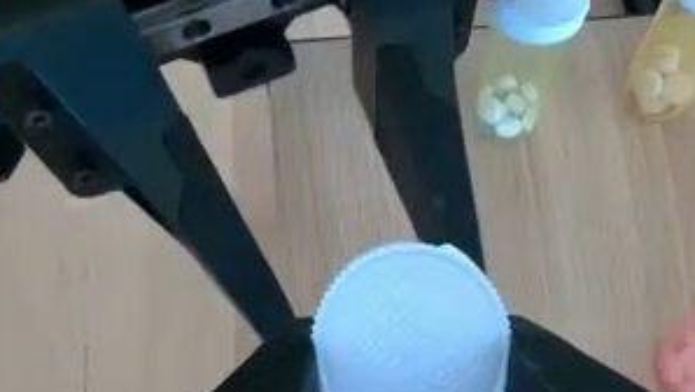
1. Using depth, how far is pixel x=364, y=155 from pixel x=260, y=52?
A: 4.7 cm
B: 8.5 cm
B
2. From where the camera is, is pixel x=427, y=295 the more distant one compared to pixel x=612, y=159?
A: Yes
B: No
B
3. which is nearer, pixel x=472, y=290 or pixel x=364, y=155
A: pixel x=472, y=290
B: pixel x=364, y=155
A
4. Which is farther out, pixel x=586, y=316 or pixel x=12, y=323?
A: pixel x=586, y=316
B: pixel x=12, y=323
B
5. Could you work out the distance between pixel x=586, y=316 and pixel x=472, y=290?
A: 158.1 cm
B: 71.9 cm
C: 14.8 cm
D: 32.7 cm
C
